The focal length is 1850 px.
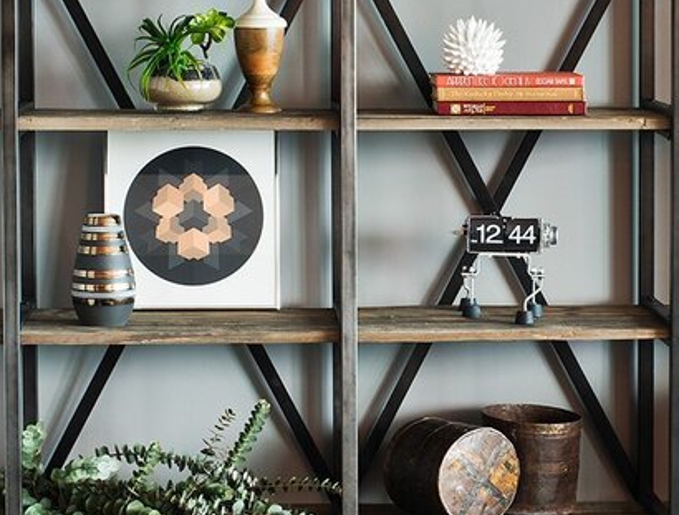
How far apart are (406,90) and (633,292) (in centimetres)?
67

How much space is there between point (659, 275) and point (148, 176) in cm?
113

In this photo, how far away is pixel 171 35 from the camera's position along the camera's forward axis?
3800 mm

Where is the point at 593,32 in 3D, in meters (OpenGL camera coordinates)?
(0.55, 0.49, -4.00)

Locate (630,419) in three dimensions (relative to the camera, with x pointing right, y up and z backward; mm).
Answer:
(648, -362, -4097)

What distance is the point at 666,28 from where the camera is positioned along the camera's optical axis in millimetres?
3986

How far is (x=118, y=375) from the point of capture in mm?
4055

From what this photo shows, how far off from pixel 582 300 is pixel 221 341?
0.86 meters

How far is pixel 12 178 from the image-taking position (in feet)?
12.0

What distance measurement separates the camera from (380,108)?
400cm

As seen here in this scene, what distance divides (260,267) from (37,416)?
59 centimetres

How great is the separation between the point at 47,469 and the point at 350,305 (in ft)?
2.74

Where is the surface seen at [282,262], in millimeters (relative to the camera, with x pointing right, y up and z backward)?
(-125, -11, -4054)

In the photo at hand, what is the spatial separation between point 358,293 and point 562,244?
1.51 feet

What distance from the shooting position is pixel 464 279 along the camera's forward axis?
397 centimetres

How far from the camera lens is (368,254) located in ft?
13.3

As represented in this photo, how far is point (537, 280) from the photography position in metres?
3.89

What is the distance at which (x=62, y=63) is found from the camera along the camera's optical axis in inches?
158
